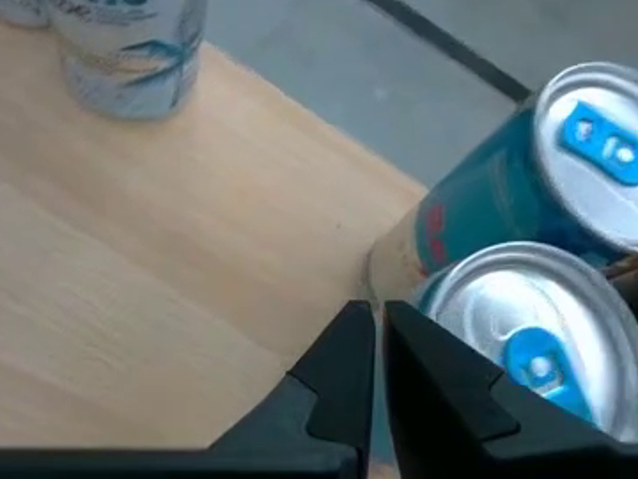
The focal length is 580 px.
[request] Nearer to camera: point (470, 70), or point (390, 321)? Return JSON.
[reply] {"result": "point (390, 321)"}
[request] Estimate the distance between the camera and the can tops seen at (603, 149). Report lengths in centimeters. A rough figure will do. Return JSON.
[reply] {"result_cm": 14}
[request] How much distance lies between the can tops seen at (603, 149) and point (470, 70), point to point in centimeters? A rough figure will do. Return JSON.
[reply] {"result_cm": 159}
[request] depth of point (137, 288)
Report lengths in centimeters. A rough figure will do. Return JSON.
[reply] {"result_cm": 23}
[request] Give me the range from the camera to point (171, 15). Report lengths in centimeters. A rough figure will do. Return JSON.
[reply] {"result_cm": 19}
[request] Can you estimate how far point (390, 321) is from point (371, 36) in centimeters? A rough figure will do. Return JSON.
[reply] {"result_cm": 158}
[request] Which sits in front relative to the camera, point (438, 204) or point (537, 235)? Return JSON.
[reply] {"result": "point (537, 235)"}
